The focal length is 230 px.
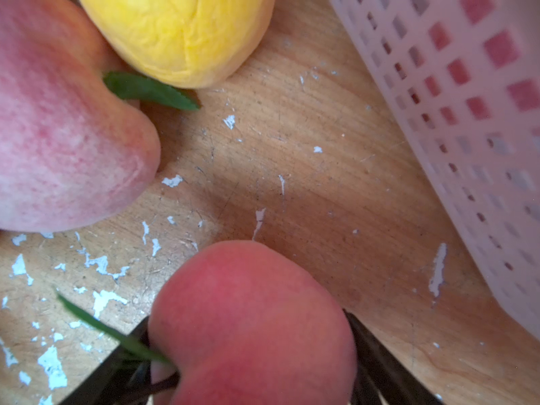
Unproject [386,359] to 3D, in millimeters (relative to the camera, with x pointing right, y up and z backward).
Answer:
(35, -44, -74)

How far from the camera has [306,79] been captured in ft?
0.413

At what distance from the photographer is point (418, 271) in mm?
136

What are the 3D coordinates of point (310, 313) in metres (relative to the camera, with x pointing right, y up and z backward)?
(0.012, -0.032, -0.074)

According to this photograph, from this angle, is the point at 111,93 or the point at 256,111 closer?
the point at 111,93

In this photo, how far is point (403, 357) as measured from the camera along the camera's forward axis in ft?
0.450

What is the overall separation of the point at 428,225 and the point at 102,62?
16.9 centimetres

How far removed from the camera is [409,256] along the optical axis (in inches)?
5.31

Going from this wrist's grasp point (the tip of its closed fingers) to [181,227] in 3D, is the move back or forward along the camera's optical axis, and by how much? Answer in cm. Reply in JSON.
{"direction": "forward", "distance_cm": 2.8}

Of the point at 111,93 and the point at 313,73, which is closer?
the point at 111,93

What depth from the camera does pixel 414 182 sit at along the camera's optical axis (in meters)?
0.133

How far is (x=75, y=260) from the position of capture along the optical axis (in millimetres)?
120

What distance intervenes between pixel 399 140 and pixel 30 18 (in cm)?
15.7

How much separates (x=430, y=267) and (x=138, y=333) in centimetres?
14.8

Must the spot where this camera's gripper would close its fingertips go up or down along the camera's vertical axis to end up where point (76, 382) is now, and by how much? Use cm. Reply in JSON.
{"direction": "down", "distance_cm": 4.8}

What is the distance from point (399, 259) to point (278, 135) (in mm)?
93

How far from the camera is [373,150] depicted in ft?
0.428

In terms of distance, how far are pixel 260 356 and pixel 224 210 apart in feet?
0.250

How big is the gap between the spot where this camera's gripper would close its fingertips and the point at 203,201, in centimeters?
6.4

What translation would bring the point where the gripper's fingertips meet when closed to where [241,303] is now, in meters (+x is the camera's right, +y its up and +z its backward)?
(-0.001, 0.020, 0.026)

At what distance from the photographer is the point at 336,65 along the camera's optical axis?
0.127 metres

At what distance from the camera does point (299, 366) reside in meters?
0.063

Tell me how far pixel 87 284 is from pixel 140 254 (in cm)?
3.5

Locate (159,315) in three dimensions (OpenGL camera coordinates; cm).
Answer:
(-3.7, -3.5, -7.4)
